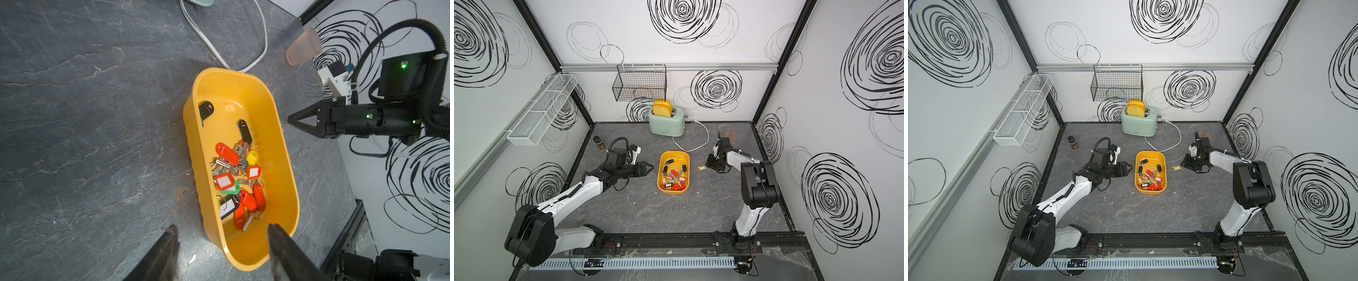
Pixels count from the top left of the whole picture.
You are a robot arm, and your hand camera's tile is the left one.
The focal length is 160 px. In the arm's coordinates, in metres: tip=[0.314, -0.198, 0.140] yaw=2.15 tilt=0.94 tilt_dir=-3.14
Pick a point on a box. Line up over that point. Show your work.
Box: pixel (275, 155)
Spot straight below the gripper: (160, 209)
Offset right in the picture ≈ 0.182 m
Offset up in the picture ≈ 0.078 m
Picture right, in the arm's axes = (cos(yaw), sin(yaw)) = (cos(2.15), sin(2.15)) = (-0.547, 0.837)
Picture up, in the arm's axes = (-sin(yaw), cos(yaw)) = (-0.837, -0.547)
Move = offset right × picture right + offset up × picture up = 0.182 × (-0.547, 0.837) + 0.078 × (-0.837, -0.547) = (-0.165, 0.110) m
Goal = tip + move = (0.314, -0.198) + (-0.165, 0.110) = (0.149, -0.088) m
Length of the move = √((-0.165)² + 0.110²) = 0.198 m
Lined up before moving (within 0.02 m)? 0.198 ≥ 0.02, so no
